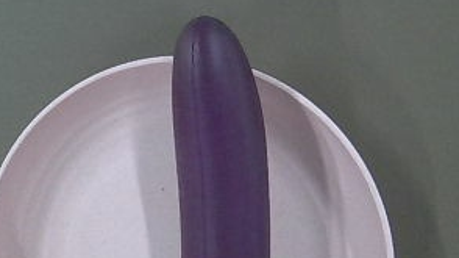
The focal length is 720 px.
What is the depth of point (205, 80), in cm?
30.3
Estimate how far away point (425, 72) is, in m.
0.34
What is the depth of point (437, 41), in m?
0.33
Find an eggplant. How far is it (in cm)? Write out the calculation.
Pixel: (220, 143)
Endpoints: (180, 198), (268, 194)
Span in the image = √((268 − 180)² + (198 − 194)²) = 88 px
Actual span ≈ 3.8 cm
Depth = focal length × actual span ÷ span in the image = 720 × 3.8 ÷ 88 = 31.1 cm
